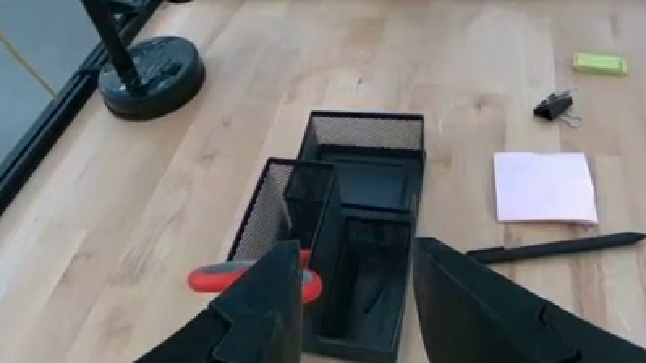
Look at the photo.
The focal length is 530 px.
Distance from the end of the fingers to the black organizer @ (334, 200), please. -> I'd put it at 272 millimetres.
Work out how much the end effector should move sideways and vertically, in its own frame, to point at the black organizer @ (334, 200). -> Go 11 millimetres to the right and 99 millimetres down.
